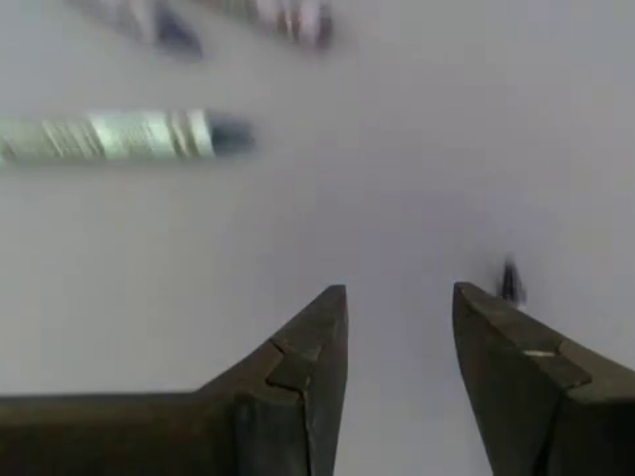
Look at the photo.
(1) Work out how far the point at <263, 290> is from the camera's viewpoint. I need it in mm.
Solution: 134
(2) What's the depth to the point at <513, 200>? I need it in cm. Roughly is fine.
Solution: 12
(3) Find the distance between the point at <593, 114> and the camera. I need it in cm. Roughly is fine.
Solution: 12
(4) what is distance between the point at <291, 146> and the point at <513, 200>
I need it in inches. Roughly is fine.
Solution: 3
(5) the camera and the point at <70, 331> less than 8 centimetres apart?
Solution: nope
